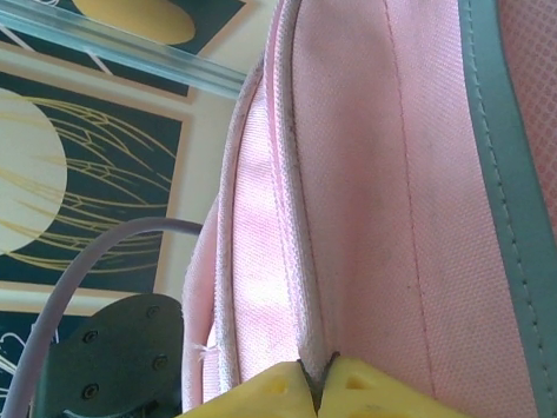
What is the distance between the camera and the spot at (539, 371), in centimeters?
8.5 centimeters.

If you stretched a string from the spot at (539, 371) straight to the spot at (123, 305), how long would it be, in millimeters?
168 millimeters.

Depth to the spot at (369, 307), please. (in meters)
0.109 meters.

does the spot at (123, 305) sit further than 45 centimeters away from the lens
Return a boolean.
False

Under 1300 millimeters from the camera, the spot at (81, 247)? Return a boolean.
True

